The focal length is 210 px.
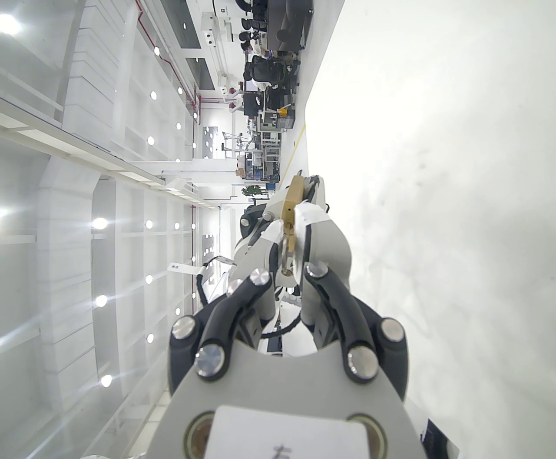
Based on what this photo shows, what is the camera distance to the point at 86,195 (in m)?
2.736

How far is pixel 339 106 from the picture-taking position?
0.393m

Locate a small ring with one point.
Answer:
[283,260]

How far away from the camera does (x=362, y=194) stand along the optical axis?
316 mm

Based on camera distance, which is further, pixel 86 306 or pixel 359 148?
pixel 86 306

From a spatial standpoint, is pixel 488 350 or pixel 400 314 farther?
pixel 400 314

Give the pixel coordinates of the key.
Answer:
(288, 244)

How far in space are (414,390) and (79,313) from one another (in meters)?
3.841

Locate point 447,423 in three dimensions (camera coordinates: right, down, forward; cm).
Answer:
(15.2, 19.1, 17.0)

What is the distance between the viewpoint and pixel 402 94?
222 mm

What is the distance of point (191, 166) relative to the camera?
455.5 cm

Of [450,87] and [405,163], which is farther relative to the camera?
[405,163]

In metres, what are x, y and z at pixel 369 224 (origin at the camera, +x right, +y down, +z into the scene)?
(0.127, 0.012, 0.298)

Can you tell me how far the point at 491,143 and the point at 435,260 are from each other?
0.103 meters

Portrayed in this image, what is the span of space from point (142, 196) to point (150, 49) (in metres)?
2.964

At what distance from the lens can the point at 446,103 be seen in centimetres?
16.9

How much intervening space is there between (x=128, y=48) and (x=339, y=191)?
472.0cm

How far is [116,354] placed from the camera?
3.085 m

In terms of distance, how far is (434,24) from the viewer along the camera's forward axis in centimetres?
17.3
